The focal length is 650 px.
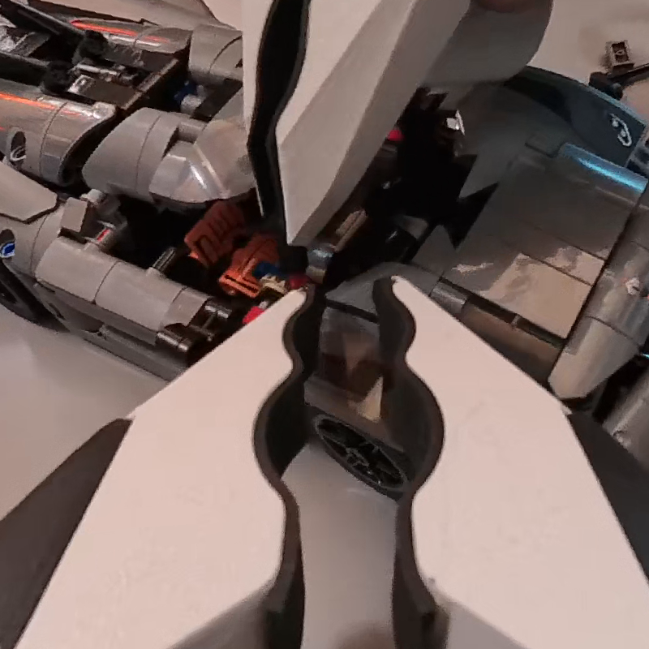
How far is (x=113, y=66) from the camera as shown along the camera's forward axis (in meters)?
0.209

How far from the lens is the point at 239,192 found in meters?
0.169

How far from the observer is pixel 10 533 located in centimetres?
7.7

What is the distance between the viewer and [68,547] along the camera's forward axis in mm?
75

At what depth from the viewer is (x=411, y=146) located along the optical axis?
17.4 centimetres

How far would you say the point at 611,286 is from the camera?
0.483 feet

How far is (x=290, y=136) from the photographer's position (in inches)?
5.30
